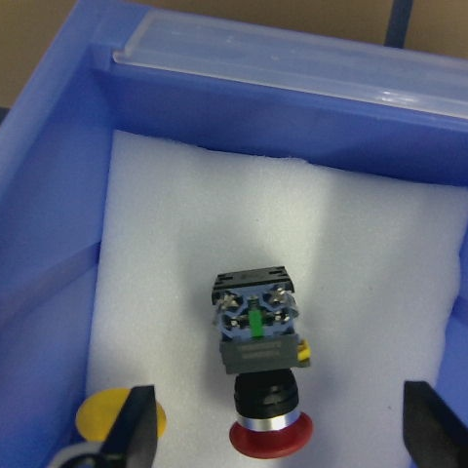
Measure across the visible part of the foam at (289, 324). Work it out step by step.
True size ~ 16.9 cm
Edges: (96, 292), (441, 350)
Size in the image = sqrt((441 - 96)**2 + (350 - 292)**2) = 350 px
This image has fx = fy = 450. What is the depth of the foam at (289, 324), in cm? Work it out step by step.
Depth = focal length * true size / size in the image = 450 * 16.9 / 350 = 21.7 cm
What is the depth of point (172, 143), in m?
0.203
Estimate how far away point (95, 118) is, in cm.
17.7
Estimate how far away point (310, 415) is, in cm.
22.7
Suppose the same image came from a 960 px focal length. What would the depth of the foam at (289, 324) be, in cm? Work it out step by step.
Depth = focal length * true size / size in the image = 960 * 16.9 / 350 = 46.4 cm
